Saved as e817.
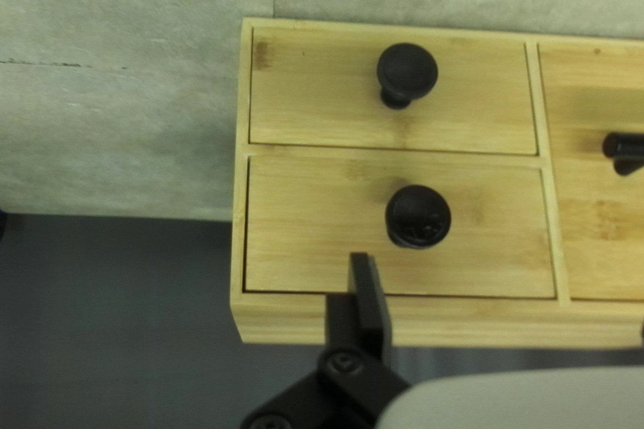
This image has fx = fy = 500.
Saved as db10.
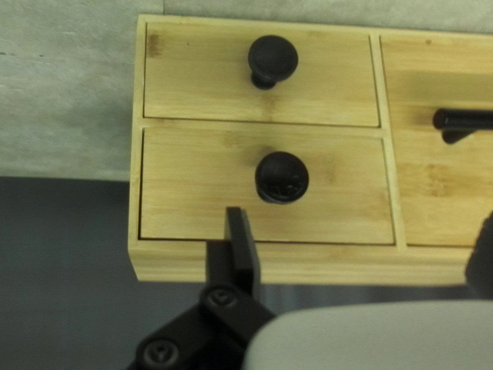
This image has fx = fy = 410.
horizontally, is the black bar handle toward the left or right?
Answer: Right
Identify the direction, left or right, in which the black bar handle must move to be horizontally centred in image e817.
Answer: Left
